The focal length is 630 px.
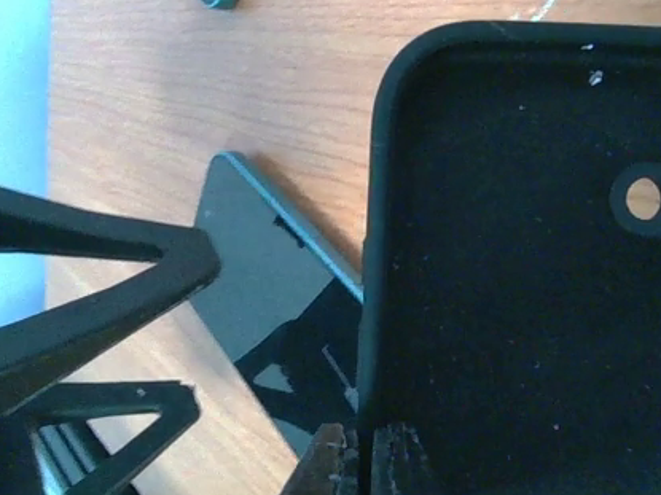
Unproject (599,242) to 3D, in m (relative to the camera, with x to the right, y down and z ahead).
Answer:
(0.044, -0.001, 0.099)

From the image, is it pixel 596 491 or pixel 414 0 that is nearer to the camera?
pixel 596 491

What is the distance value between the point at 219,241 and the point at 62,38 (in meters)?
0.24

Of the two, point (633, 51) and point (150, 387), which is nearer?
point (633, 51)

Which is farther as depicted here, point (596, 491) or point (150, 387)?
point (150, 387)

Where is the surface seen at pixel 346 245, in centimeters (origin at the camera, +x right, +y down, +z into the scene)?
(0.5, -0.1, 19.8)

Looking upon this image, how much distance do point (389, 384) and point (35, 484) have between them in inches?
6.66

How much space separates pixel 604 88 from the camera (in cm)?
9.7

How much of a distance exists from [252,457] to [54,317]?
133mm

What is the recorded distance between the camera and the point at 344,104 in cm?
19.3

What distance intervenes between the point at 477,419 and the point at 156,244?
0.10 metres

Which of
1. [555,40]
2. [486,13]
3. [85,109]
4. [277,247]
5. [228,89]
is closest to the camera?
[555,40]

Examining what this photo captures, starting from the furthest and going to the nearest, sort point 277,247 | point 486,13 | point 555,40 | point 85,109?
point 85,109 > point 277,247 > point 486,13 > point 555,40

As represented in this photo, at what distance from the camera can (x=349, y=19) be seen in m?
0.19

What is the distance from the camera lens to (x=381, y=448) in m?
0.08

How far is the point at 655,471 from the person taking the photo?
10.2 cm

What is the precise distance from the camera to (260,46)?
0.23m

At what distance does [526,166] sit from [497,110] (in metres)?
0.01

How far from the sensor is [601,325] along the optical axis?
0.10m

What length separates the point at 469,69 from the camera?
0.10 m

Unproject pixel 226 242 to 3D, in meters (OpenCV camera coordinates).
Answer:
(-0.038, -0.002, 0.236)

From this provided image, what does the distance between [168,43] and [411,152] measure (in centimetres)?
21.5

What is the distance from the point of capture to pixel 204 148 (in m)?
0.26
